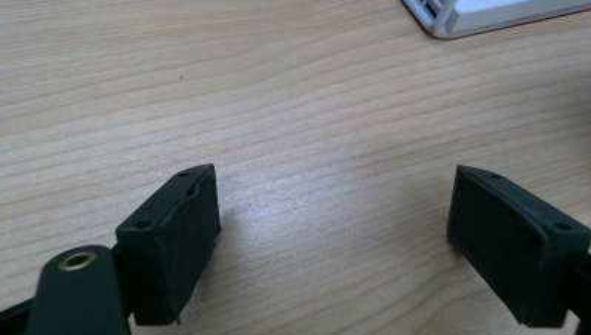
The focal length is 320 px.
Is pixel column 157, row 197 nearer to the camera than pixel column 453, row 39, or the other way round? pixel column 157, row 197
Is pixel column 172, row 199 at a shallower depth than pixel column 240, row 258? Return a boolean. true
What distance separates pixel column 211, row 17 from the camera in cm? 15.6
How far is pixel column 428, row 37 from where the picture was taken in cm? 14.7
